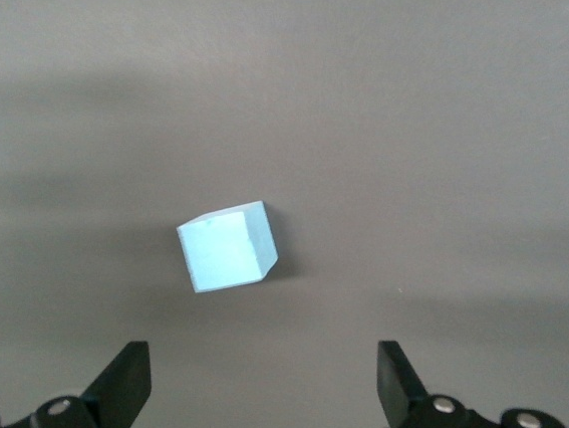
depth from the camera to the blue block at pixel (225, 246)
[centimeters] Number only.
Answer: 27.7
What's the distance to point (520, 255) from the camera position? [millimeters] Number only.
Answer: 328
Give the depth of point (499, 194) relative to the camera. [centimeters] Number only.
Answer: 32.1
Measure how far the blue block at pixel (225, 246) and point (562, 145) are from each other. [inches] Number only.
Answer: 10.8
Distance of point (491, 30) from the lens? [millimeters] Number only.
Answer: 299
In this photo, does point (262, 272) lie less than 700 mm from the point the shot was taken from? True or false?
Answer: True.
